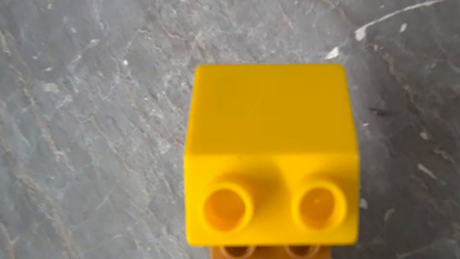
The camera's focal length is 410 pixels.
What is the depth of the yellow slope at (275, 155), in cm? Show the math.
Physical size ≈ 3.4 cm
Endpoints: (185, 155), (359, 155)
Size in pixels = 359 − 185 = 174 px
Depth = focal length × physical size ÷ size in pixels = 410 × 3.4 ÷ 174 = 8.0 cm
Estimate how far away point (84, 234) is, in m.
0.211
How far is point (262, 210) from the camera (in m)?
0.080
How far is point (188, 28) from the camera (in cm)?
17.7
